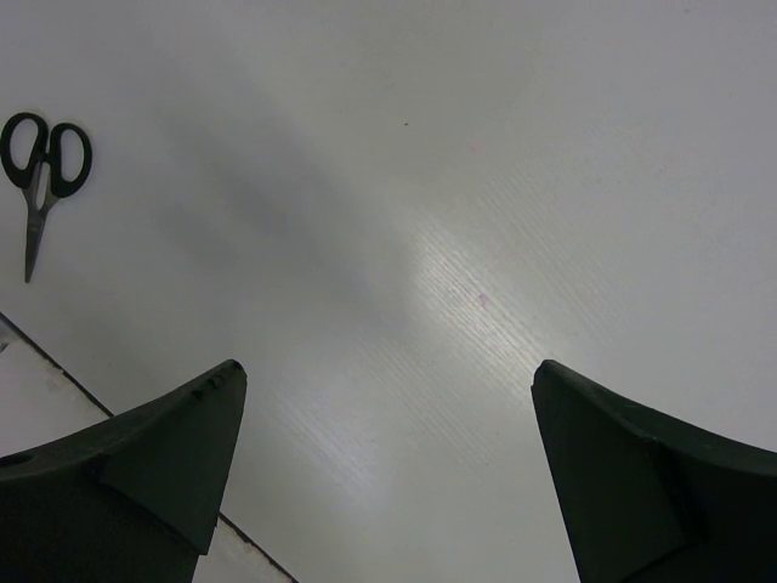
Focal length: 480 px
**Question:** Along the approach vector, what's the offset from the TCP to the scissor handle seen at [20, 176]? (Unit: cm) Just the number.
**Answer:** 19.9

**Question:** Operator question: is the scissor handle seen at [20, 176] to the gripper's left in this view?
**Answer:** yep

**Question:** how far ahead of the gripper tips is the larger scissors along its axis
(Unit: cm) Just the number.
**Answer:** 21.3

